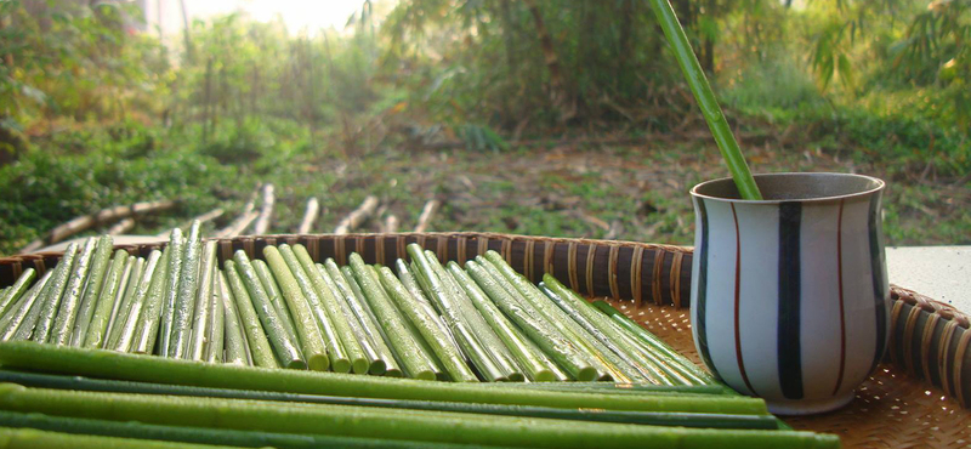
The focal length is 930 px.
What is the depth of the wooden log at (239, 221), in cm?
154.0
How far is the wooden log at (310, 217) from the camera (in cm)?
154.6
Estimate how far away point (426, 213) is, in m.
1.49
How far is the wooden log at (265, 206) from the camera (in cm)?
158.0
